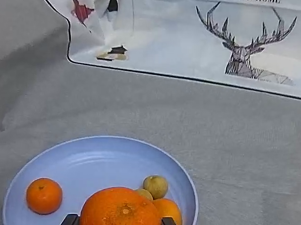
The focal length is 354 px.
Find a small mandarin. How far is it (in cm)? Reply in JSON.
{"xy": [44, 196], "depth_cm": 35.0}
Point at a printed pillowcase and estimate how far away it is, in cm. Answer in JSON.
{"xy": [289, 34], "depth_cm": 58.4}
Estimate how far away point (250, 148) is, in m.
0.43
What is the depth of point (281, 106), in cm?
49.5
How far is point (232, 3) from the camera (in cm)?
60.6
